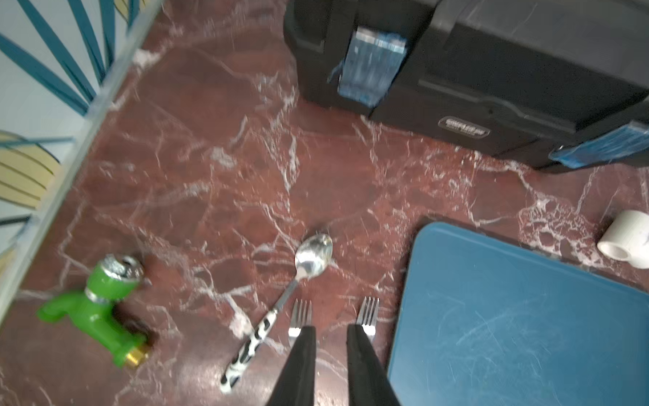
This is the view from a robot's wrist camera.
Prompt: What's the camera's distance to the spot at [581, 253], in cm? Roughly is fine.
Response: 34 centimeters.

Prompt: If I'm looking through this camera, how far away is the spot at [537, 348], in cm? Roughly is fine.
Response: 30 centimeters.

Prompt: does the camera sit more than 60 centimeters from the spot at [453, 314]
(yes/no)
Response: No.

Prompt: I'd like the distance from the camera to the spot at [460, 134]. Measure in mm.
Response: 301 millimeters.

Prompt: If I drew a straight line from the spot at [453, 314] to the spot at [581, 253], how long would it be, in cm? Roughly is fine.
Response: 22 centimeters.

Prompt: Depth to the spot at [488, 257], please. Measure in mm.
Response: 314 millimeters.

